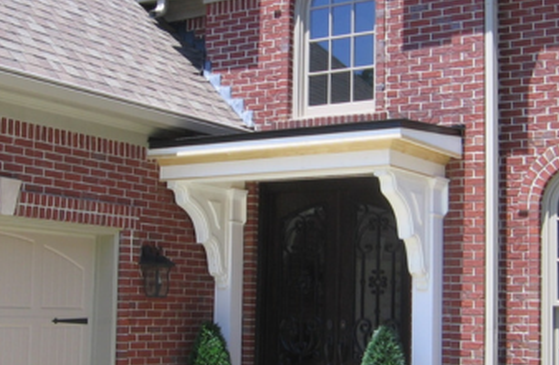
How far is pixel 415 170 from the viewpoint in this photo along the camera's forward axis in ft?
30.4

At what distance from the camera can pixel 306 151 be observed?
940 centimetres

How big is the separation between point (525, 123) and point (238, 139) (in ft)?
8.71

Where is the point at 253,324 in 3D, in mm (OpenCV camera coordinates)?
(-264, 1471, 10874)

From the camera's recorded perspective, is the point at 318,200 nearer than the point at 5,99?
No

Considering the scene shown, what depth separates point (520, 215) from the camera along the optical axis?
31.5ft

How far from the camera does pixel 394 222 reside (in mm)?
10374

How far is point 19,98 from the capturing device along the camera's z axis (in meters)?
8.73

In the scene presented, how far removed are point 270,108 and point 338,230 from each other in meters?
1.46

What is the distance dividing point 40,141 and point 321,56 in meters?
3.23

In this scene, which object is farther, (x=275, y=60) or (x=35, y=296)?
(x=275, y=60)

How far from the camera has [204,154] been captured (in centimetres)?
993

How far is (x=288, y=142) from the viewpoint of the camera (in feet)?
30.9

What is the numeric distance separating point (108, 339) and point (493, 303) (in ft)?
11.7

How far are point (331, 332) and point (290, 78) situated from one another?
2653mm

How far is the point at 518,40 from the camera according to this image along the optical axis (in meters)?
9.84

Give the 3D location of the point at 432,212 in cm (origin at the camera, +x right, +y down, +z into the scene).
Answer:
(141, 27, 963)

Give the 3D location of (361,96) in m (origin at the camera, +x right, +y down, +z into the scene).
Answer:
(0.83, -0.87, 10.59)

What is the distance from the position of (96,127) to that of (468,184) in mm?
3445

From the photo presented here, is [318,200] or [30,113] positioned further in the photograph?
[318,200]

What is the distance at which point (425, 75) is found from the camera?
32.8 feet
